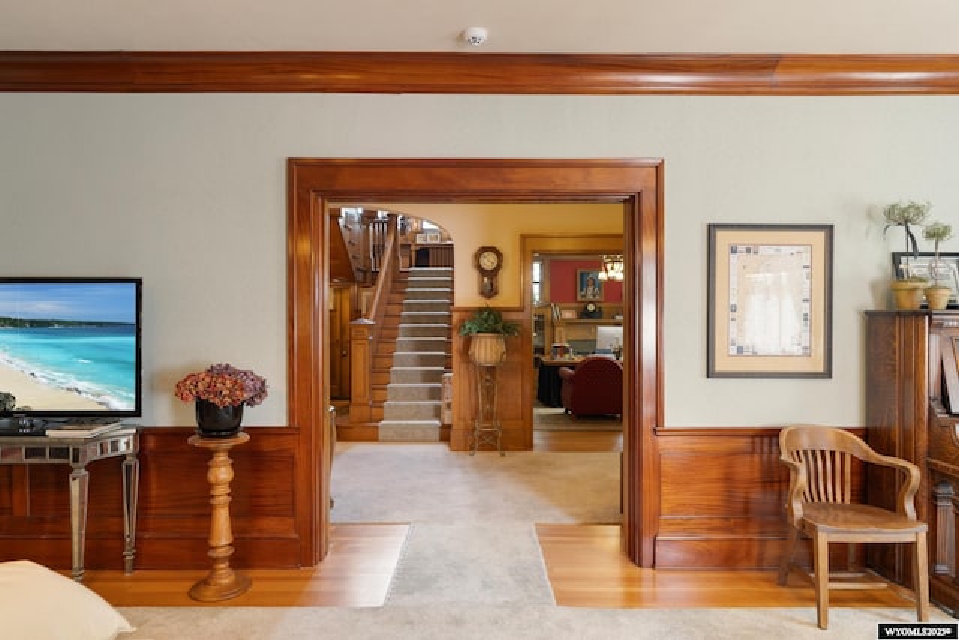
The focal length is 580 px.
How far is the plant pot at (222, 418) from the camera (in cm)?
288.5
